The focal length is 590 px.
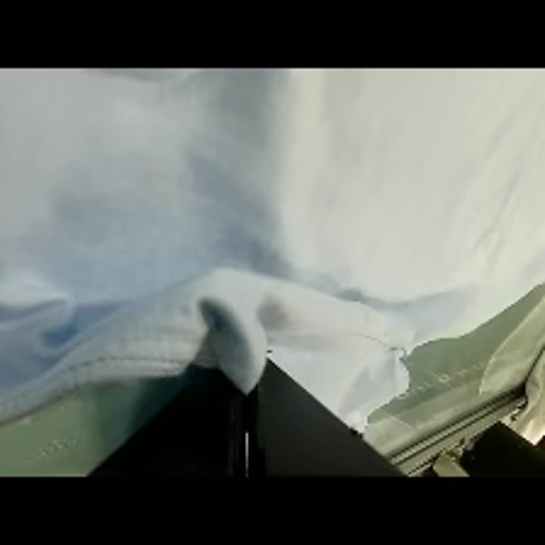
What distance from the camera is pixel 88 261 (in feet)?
0.54

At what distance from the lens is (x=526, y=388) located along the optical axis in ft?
2.25

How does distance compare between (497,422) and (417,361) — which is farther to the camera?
(497,422)

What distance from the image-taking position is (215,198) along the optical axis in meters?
0.18

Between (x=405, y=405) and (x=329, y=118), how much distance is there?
0.28 m

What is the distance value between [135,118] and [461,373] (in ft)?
1.33

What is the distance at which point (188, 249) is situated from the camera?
186 mm

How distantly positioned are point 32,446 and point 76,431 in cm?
1.5

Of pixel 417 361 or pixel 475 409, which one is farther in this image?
pixel 475 409

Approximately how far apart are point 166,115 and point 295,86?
0.05 m

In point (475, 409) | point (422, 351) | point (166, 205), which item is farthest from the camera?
point (475, 409)

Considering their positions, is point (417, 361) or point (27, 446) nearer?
point (27, 446)

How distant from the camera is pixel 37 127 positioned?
13.5cm

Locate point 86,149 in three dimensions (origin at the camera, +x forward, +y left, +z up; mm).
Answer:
(146, 42, 33)

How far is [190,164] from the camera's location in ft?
0.56

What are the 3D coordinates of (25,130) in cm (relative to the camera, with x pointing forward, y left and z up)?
(13.3, 5.2, 3.5)

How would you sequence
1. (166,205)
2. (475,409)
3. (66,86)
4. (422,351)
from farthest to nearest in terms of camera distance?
(475,409)
(422,351)
(166,205)
(66,86)

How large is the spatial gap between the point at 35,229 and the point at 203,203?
0.176 ft

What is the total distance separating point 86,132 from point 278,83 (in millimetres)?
63

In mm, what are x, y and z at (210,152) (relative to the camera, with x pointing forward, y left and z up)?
(174, 13, 39)

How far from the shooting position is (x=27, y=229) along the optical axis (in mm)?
146

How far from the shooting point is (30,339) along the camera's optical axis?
15.6cm

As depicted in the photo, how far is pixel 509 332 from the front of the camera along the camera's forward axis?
52.0cm
